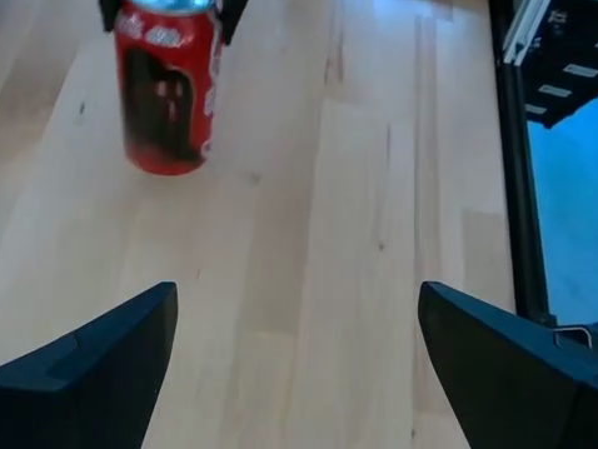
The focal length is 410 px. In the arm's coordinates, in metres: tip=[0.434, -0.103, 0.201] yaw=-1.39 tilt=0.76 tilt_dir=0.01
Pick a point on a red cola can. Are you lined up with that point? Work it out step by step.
Red cola can: pixel (173, 31)
Going straight down, the gripper lands at: (227, 362)
Error right in the image ≈ -0.046 m
Error up in the image ≈ 0.160 m
Image right, in the arm's axes = (cos(yaw), sin(yaw)) = (cos(-1.39), sin(-1.39)) = (0.180, -0.984)
Image up, in the arm's axes = (-sin(yaw), cos(yaw)) = (0.984, 0.180)
Move = error right × image right + error up × image up = -0.046 × (0.180, -0.984) + 0.160 × (0.984, 0.180) = (0.149, 0.074) m
Target = tip + move = (0.434, -0.103) + (0.149, 0.074) = (0.583, -0.029) m
Distance to move = √(0.149² + 0.074²) = 0.166 m
Lined up (within 0.02 m)? 0.166 ≥ 0.02, so no
